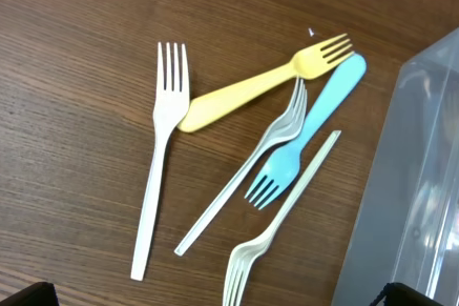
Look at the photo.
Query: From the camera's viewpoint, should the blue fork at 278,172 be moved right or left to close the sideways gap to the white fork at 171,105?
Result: left
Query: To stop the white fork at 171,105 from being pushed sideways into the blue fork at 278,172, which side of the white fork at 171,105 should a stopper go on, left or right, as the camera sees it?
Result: right
